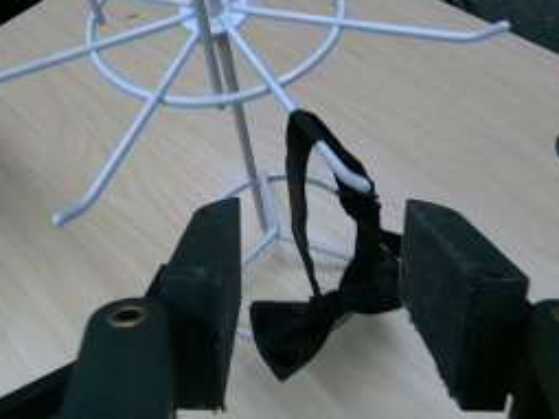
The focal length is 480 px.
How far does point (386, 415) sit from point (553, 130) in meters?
0.264

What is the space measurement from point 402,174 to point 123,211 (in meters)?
0.224

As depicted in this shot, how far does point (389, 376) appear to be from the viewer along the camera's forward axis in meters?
0.300

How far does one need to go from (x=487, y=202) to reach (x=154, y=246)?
25.4cm

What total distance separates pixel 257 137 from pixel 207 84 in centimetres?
8.3

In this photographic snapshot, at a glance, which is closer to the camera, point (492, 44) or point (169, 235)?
point (169, 235)

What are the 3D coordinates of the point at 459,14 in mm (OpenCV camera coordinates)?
(178, -193, 467)

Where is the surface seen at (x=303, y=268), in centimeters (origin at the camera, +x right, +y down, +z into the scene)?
(1.7, 4.2, 34.3)

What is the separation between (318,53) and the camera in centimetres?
16.6

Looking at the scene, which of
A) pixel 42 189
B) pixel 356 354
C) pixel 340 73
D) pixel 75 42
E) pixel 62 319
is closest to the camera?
pixel 356 354

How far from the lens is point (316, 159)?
392 millimetres

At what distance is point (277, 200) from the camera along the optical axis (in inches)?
14.69

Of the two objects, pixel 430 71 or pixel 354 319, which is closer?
pixel 354 319

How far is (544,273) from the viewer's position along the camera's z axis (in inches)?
12.76

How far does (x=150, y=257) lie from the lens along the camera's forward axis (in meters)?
0.360

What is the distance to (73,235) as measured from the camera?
0.376 metres

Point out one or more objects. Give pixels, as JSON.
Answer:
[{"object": "black fabric bow tie", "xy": [301, 330]}, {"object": "white wire spinner rack", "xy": [202, 66]}]

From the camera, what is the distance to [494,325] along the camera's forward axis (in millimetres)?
72
